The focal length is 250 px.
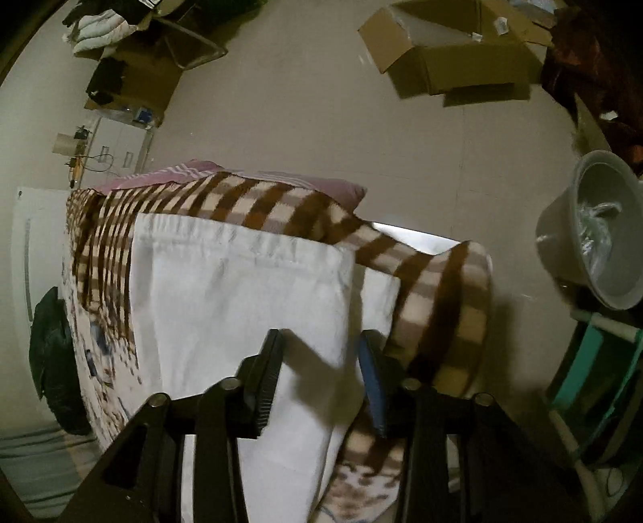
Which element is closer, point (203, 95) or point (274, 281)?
point (274, 281)

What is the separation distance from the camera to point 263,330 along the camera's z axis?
13.3 centimetres

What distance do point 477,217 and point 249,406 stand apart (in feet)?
2.171

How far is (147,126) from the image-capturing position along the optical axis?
3.916 feet

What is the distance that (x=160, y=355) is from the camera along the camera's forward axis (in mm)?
164

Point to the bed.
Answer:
(461,289)

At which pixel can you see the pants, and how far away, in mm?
(240, 298), 138 mm

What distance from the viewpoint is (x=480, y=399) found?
6.3 cm

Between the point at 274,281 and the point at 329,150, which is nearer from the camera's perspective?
the point at 274,281

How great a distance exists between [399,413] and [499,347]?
63.7 centimetres

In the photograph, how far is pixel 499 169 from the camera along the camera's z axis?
1.635 ft

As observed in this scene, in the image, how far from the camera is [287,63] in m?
0.783

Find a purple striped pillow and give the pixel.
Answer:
(201,169)

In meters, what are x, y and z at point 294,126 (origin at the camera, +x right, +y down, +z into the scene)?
(-0.094, -0.526, 0.774)

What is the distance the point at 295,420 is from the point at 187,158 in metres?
1.350

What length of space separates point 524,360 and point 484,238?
35.2cm

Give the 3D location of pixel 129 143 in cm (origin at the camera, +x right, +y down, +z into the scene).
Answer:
(-130.1, -87.5, 112.4)

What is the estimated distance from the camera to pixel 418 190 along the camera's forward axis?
0.606 meters

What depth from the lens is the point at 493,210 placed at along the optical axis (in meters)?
0.515

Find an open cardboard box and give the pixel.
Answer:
(454, 52)

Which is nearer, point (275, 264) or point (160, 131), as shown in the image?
point (275, 264)

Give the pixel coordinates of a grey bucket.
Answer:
(598, 229)
